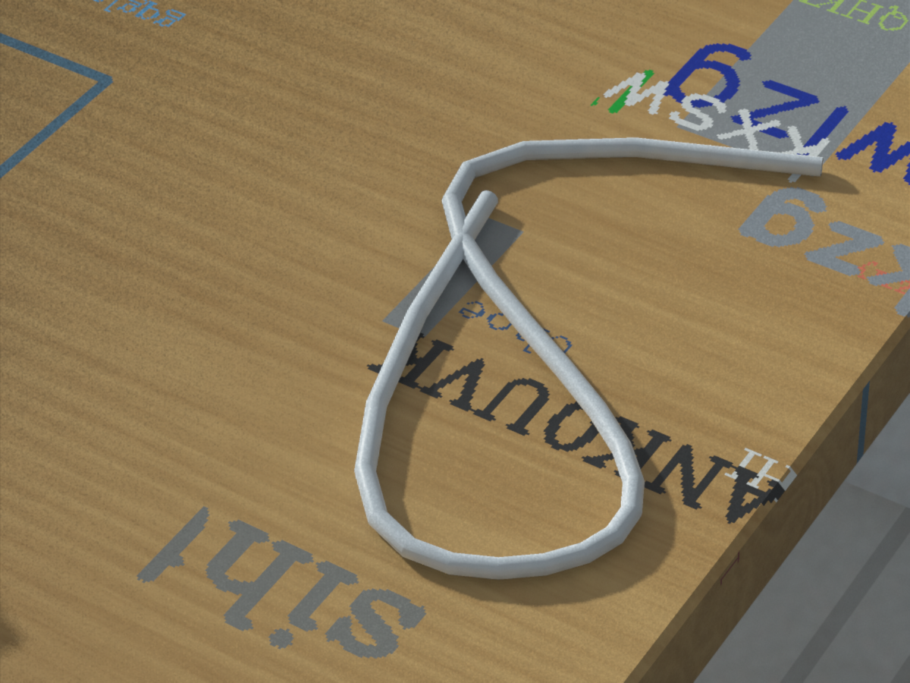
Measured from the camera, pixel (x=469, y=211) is 0.714 meters away.
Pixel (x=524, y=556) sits 0.623 meters from the camera.
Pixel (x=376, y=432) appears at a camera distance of 0.655 meters.
